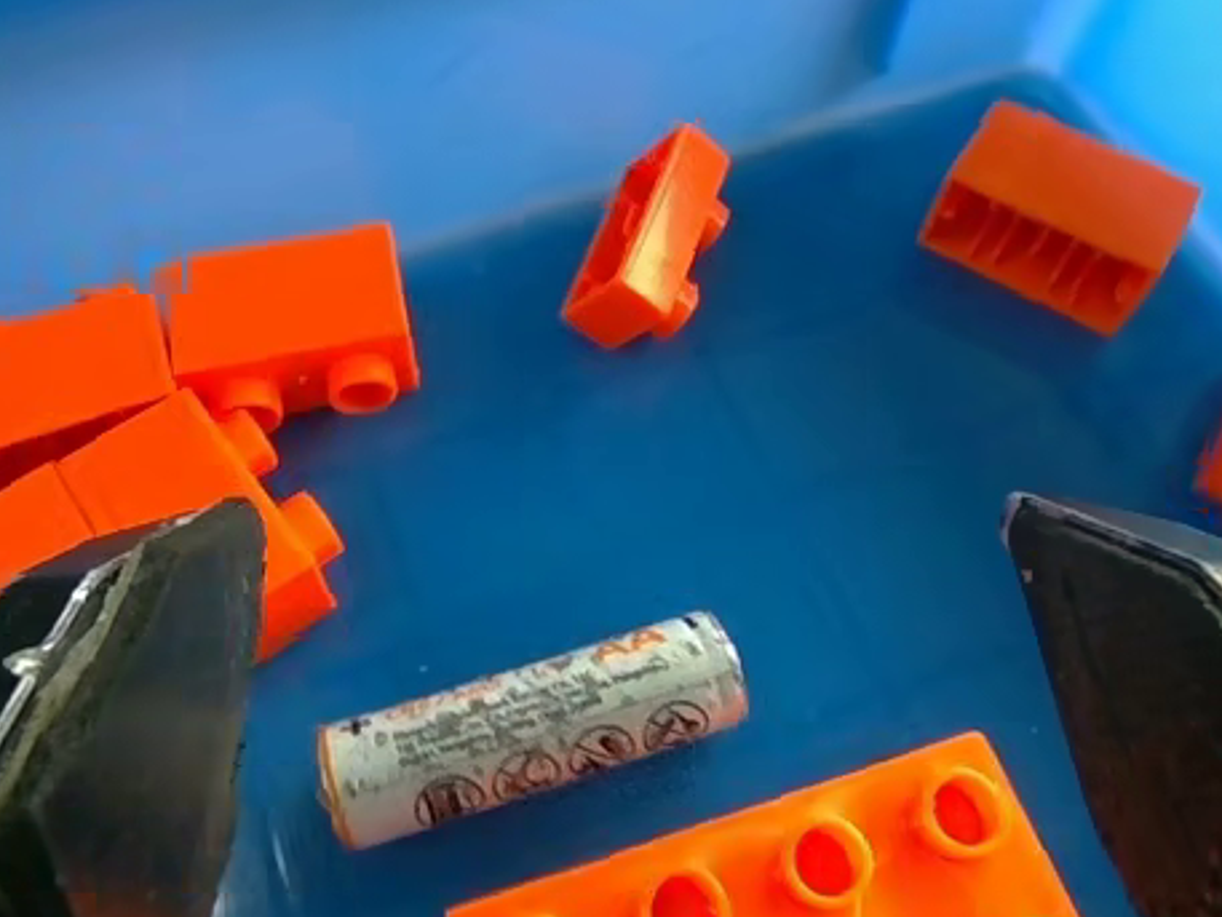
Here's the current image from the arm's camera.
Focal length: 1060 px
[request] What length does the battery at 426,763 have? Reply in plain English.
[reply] Probably 1.9 in.
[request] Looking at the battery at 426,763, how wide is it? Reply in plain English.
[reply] About 0.5 in.
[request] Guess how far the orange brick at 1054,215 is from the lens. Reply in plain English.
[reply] About 5.8 in from the camera.
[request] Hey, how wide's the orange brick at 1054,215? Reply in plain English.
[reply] Looks like 1.2 in.
